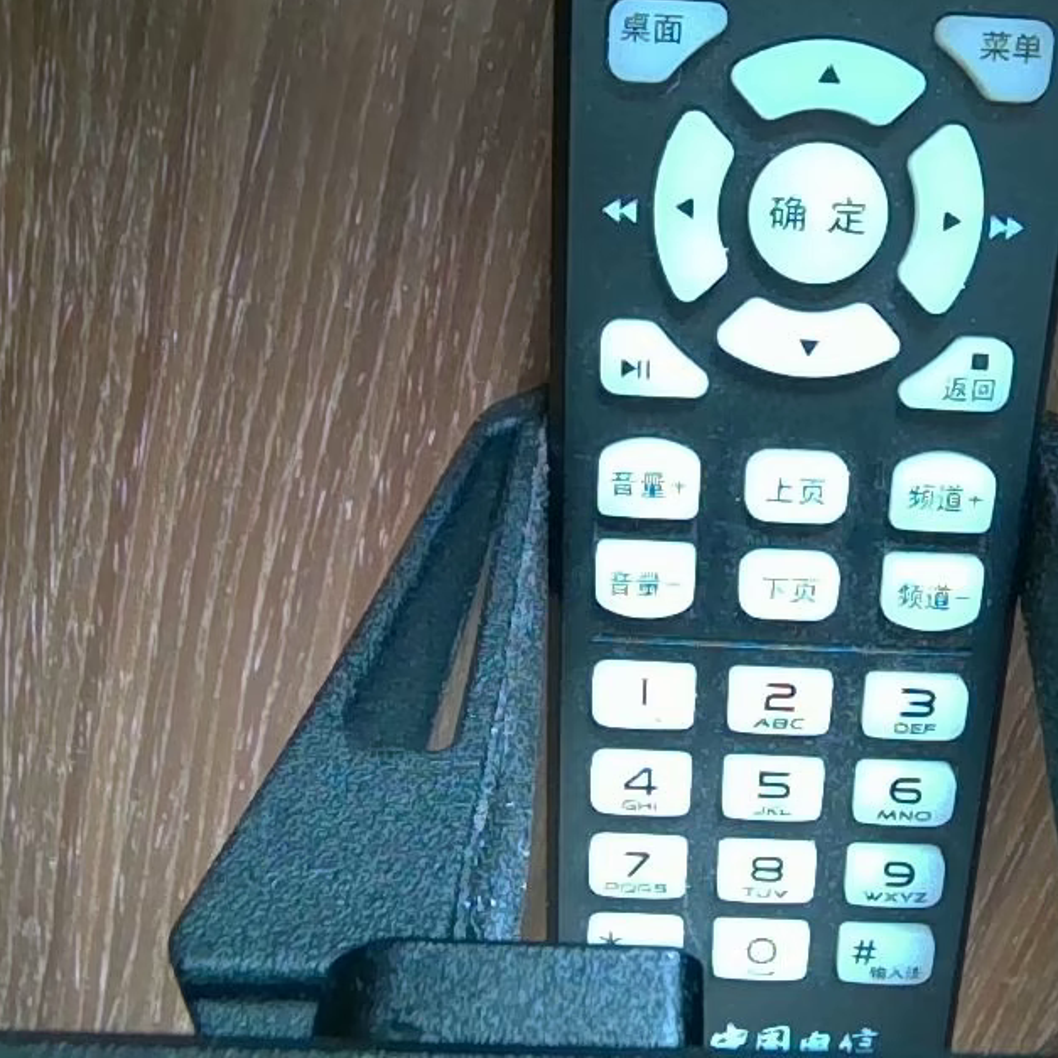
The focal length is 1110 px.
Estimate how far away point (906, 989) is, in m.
0.127
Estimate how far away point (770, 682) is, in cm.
11.9
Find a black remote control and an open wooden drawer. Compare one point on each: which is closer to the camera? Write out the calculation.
Black remote control: at (820, 216), depth ≈ 10.5 cm
Open wooden drawer: at (36, 348), depth ≈ 12.9 cm
Depths: 10.5 < 12.9
Answer: black remote control
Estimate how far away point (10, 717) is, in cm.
14.2
